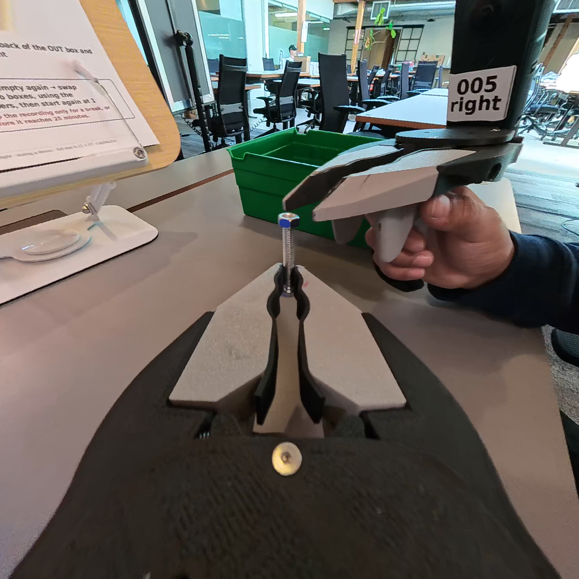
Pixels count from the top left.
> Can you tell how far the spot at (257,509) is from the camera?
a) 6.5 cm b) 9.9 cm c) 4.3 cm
c
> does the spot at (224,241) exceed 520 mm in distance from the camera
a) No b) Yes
a
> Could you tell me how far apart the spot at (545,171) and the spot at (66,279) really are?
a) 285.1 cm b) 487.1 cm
b
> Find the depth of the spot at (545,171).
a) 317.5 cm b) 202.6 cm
a
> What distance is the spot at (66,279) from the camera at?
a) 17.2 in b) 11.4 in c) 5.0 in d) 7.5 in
b
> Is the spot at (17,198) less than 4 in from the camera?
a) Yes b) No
b
